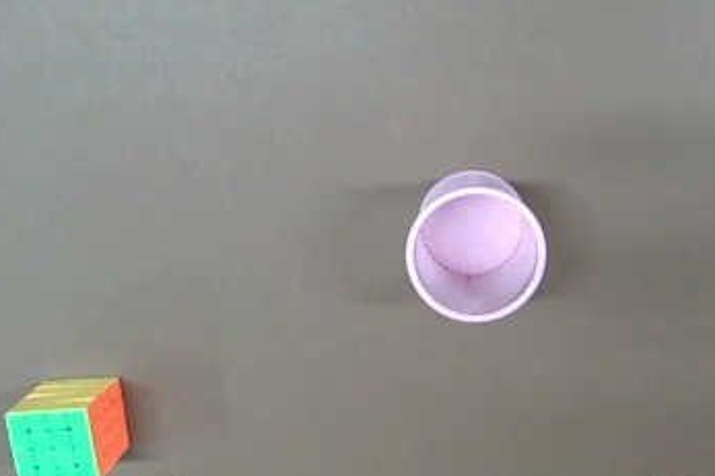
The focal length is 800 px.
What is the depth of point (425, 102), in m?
0.59
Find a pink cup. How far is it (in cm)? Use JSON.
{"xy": [474, 238], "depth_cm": 59.7}
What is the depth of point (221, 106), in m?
0.58
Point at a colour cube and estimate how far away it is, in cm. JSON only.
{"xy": [66, 431], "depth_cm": 57.1}
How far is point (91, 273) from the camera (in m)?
0.61
